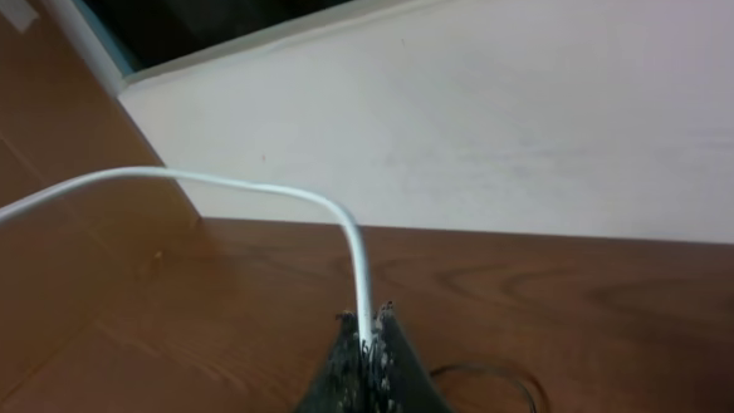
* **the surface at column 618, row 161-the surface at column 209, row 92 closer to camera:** The surface at column 618, row 161
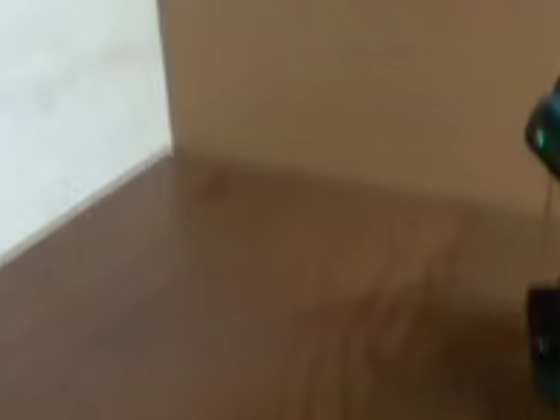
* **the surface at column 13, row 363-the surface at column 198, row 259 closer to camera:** The surface at column 13, row 363
